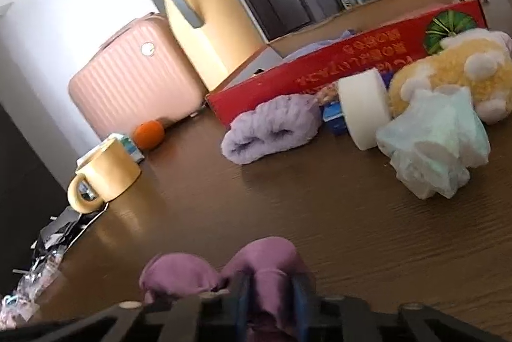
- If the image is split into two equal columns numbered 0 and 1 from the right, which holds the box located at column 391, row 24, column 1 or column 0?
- column 0
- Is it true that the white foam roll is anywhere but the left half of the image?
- yes
